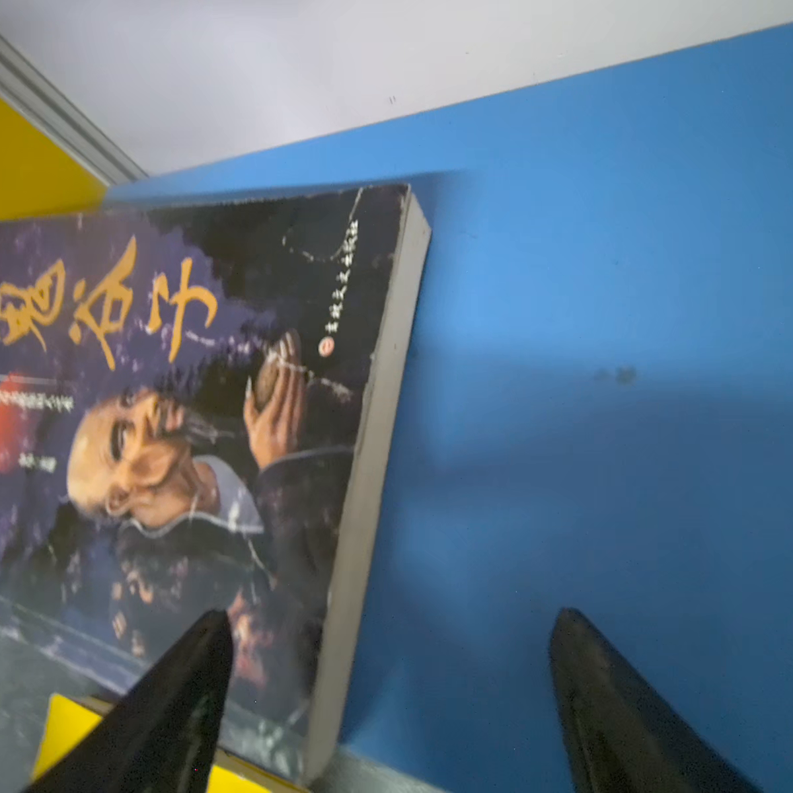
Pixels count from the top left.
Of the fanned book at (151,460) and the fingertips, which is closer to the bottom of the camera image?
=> the fingertips
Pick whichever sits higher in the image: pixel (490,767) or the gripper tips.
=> the gripper tips
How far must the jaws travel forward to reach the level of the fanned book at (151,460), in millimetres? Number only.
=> 54
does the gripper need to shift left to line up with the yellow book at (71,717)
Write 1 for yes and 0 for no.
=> 1
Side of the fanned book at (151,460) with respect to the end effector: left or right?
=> left
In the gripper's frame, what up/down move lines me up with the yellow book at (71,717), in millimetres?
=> down by 220
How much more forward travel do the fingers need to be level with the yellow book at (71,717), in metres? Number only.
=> 0.104
